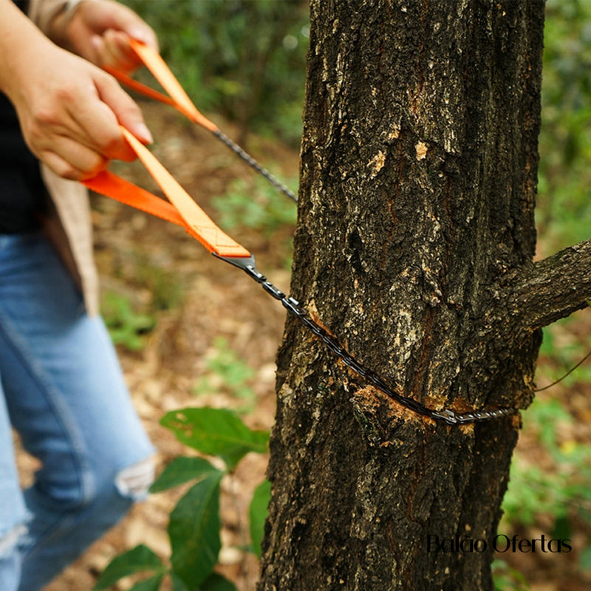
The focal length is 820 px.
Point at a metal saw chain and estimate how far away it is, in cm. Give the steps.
Position in the image: (352, 361)
Opposite edges: (215, 255), (481, 421)
Size in pixels = √((481 - 215)² + (421 - 255)²) = 314 px
Real size ≈ 23.7 cm
Distance = focal length · real size / size in pixels = 820 · 23.7 / 314 = 61.9 cm
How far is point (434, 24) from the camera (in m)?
0.579
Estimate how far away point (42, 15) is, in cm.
95.9
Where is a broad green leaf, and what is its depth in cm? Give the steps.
Position in the image: (216, 433)
Opposite edges: (162, 417), (267, 448)
Size in pixels = √((267 - 162)² + (448 - 417)²) = 109 px
Real size ≈ 10.6 cm
Distance = focal length · real size / size in pixels = 820 · 10.6 / 109 = 79.7 cm
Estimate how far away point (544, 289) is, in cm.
59.7
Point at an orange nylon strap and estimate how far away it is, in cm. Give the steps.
Position in the image: (162, 208)
Opposite edges: (105, 171), (250, 255)
Size in pixels = √((250 - 105)² + (255 - 171)²) = 168 px
Real size ≈ 13.4 cm
Distance = focal length · real size / size in pixels = 820 · 13.4 / 168 = 65.4 cm
